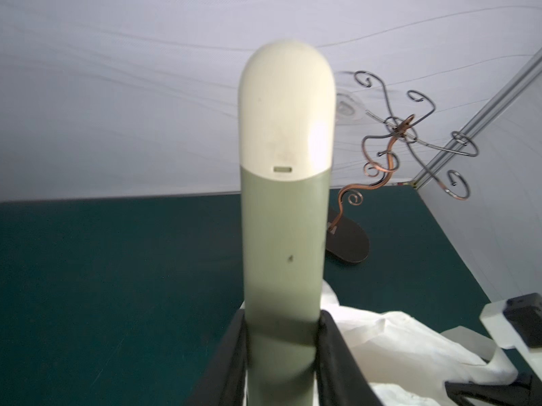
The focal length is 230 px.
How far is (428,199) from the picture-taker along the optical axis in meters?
0.78

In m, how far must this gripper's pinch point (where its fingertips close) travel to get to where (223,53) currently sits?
0.39

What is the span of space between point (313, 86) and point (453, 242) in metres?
0.88

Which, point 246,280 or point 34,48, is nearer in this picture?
point 246,280

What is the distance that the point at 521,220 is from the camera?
542mm

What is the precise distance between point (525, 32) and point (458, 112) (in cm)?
17.6

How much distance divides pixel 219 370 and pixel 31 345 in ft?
1.62

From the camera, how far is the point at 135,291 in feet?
1.44

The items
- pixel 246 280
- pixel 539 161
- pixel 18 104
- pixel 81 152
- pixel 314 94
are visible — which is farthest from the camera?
pixel 539 161

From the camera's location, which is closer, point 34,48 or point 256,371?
point 256,371

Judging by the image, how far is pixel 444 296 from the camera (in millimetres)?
554

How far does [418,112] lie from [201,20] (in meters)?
0.52

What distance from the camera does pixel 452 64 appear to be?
0.46 metres

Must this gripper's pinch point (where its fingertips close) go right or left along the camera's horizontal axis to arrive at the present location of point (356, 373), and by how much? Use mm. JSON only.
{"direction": "right", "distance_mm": 19}

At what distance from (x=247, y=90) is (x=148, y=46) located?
367 mm

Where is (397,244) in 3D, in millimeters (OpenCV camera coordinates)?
(354, 106, 615)

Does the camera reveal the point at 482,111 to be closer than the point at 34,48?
No

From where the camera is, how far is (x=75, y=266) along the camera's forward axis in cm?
44.3

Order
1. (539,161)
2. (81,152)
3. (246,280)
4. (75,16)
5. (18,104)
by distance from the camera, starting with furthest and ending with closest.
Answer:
(539,161), (81,152), (18,104), (75,16), (246,280)

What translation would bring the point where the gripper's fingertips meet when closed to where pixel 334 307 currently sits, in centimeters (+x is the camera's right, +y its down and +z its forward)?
(6.8, 6.4, 16.3)

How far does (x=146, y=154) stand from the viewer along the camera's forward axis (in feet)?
1.54

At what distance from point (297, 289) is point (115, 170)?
1.759 feet

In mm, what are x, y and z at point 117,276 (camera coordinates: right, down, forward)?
(-288, 130, 447)

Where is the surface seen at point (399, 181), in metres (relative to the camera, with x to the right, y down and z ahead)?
(0.458, -0.072, 0.778)

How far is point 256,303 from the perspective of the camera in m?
0.09

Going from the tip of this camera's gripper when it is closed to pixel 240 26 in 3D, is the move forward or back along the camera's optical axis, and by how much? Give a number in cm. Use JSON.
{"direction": "forward", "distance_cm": 24.3}

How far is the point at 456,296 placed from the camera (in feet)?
1.84
